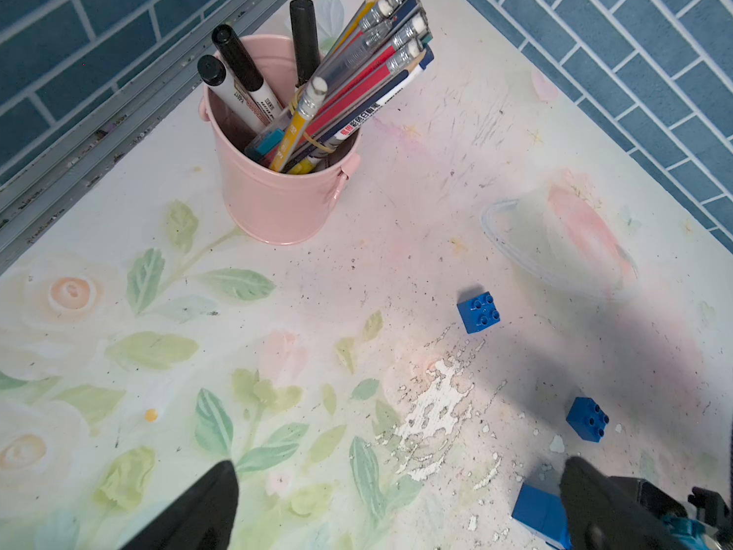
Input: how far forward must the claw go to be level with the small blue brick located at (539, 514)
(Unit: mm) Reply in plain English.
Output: Projected onto the approach axis, the distance from the fingertips to the small blue brick located at (539, 514) comes to 117 mm.
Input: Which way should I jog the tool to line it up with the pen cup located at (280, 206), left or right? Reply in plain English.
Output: To reach the pen cup located at (280, 206), the hand has to go left.
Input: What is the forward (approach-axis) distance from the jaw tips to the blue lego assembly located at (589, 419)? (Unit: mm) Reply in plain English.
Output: The blue lego assembly located at (589, 419) lies ahead of the gripper tips, along the gripper axis, by 188 mm.
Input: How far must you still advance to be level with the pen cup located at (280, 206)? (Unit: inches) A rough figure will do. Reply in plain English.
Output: In the gripper's forward direction, the gap from the tips to the pen cup located at (280, 206) measures 7 in.
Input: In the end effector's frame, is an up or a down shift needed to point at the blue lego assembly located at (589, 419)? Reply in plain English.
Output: In the end effector's frame, the vertical direction toward the blue lego assembly located at (589, 419) is down.
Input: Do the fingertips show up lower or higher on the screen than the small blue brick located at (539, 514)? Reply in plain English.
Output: The fingertips are higher in the frame.
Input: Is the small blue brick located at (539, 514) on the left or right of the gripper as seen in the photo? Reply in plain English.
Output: With respect to the fingers, the small blue brick located at (539, 514) is located on the right.
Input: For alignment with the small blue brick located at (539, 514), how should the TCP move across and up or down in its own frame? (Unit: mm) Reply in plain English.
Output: The sideways and vertical offset from the gripper's axis to the small blue brick located at (539, 514) is 130 mm right and 233 mm down.
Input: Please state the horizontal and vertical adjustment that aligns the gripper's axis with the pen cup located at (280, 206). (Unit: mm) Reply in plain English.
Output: In the tool frame, pointing the fingers straight at the pen cup located at (280, 206) calls for a shift of 84 mm left and 23 mm up.
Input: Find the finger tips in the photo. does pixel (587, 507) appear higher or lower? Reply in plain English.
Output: In the photo, pixel (587, 507) appears lower than the finger tips.
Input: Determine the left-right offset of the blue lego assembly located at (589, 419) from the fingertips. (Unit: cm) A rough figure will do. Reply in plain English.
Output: With respect to the gripper tips, the lateral displacement of the blue lego assembly located at (589, 419) is 20 cm right.
